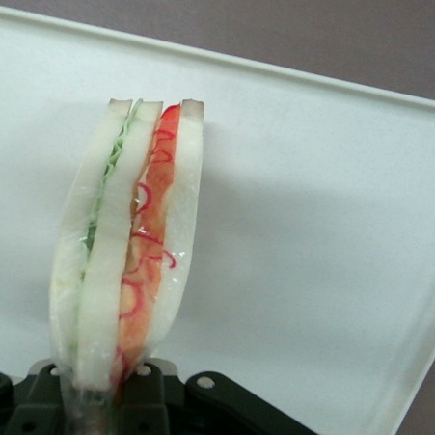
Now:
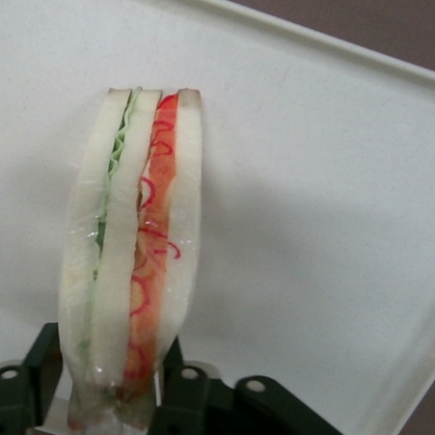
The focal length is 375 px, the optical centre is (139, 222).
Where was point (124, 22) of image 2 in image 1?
[153, 81]
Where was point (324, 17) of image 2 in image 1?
[315, 60]
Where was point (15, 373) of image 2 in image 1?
on the gripper
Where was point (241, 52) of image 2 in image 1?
[250, 95]
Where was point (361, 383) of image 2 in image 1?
[379, 355]
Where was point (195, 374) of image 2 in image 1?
on the gripper
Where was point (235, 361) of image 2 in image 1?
[270, 348]
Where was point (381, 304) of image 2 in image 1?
[389, 287]
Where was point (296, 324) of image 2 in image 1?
[318, 311]
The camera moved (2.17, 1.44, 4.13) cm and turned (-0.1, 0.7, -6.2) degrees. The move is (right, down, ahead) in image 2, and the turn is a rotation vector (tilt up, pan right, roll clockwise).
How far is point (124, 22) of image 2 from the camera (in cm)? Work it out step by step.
In image 1: (153, 81)
Lens distortion: small
With the camera's turn undone = (153, 81) rotated by (0.1, -0.7, 6.2) degrees = (164, 82)
Shift in y = 82 - 22 = 60 px
Pixels from centre = 82 - 222 = -140 px
Depth = (focal length · move down - pixels from centre · move ahead) / shift = (375 · 1.44 - (-140) · 4.13) / 60 = (540 - (-578.2)) / 60 = 1118.2 / 60 = 18.6 cm
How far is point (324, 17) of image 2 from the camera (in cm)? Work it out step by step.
In image 1: (315, 60)
Lens distortion: small
With the camera's turn undone = (315, 60) rotated by (0.1, -0.7, 6.2) degrees = (326, 80)
Shift in y = 80 - 17 = 63 px
Pixels from centre = 80 - 222 = -142 px
Depth = (focal length · move down - pixels from centre · move ahead) / shift = (375 · 1.44 - (-142) · 4.13) / 63 = (540 - (-586.46)) / 63 = 1126.46 / 63 = 17.9 cm
